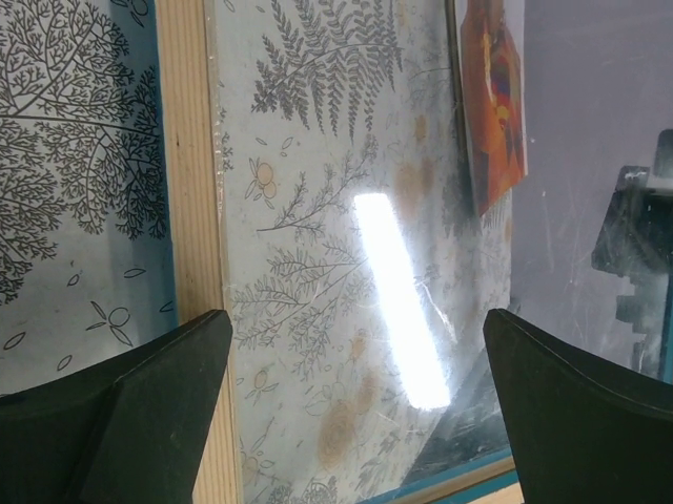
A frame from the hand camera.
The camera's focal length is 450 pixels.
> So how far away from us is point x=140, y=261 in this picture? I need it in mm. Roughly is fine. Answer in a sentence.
From the viewpoint of this photo, point x=140, y=261 is 155 millimeters away.
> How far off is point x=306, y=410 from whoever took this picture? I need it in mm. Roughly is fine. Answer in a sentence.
From the look of it, point x=306, y=410 is 244 millimeters from the camera.
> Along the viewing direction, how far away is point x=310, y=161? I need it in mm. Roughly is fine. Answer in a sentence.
In this image, the depth of point x=310, y=161 is roughly 231 millimeters.
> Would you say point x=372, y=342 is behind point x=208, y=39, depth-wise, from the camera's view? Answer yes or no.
Yes.
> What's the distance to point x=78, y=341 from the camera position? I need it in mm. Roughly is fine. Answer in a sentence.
The distance between the lens and point x=78, y=341 is 140 millimeters.
